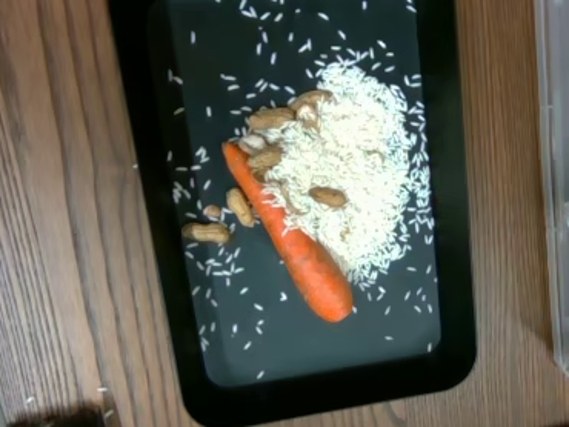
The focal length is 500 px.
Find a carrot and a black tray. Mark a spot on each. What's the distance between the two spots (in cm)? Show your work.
Carrot: pixel (320, 281), depth ≈ 31.1 cm
Black tray: pixel (317, 366), depth ≈ 34.5 cm
Difference in the image plane ≈ 6.0 cm
Depth difference = 34.5 − 31.1 = 3.4 cm
Total distance = √(difference in the image plane² + depth difference²) = √(6.0² + 3.4²) = 6.9 cm
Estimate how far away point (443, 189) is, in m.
0.336
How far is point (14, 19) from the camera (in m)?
0.277
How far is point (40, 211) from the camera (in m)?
0.297
